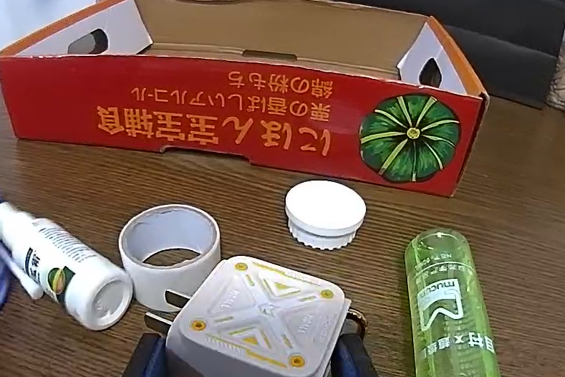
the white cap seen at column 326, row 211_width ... 3.9 cm
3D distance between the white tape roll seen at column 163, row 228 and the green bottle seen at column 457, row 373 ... 14.0 cm
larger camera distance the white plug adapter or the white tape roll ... the white tape roll
